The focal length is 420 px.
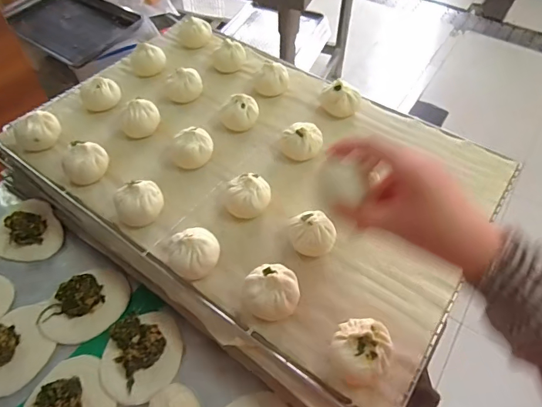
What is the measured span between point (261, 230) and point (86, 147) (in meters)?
0.24

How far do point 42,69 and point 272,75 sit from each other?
1538mm

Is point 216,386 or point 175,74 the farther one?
point 175,74

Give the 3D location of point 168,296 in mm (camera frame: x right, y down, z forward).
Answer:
(-117, 105, 482)

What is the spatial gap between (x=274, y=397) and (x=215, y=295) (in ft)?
0.41

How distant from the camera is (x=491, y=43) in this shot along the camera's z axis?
2.05m

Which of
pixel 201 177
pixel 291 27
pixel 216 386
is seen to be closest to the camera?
pixel 216 386

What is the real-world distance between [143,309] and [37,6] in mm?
1977

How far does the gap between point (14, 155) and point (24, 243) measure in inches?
4.87

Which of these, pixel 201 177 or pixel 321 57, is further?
pixel 321 57

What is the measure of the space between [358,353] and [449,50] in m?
2.10

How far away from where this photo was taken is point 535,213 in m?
1.71

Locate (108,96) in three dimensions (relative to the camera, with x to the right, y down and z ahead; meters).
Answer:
(-0.240, -0.157, 0.607)

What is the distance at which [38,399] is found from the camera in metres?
0.43

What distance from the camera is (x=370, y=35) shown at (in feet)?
7.89

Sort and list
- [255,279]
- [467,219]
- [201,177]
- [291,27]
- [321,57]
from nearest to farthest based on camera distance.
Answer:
[467,219] < [255,279] < [201,177] < [291,27] < [321,57]

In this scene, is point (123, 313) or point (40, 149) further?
point (40, 149)

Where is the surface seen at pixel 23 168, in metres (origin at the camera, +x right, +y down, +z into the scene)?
(-0.342, -0.049, 0.569)

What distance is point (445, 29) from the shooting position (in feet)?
7.65

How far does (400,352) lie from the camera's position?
1.347 ft

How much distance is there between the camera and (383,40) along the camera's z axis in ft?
7.90

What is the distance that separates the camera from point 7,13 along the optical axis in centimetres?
196.2

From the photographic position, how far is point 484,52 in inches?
77.88
